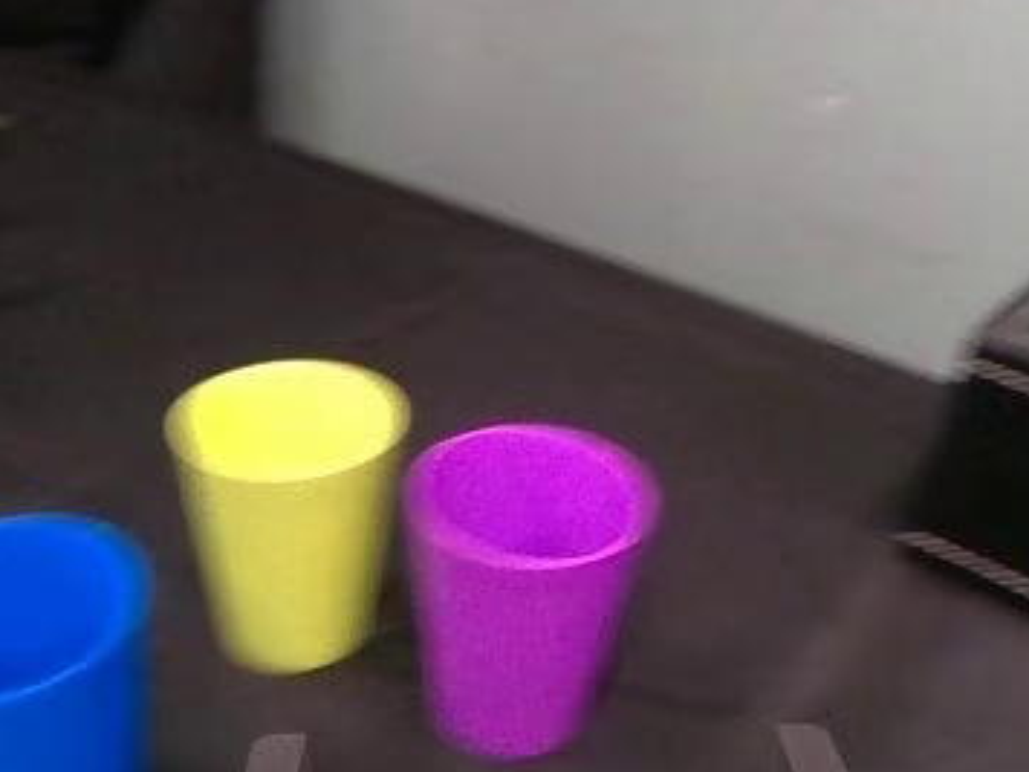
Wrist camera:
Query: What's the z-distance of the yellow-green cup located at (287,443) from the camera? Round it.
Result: 36 centimetres
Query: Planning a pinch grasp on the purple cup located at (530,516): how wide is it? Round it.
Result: 6 centimetres
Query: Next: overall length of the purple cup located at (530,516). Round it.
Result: 10 centimetres
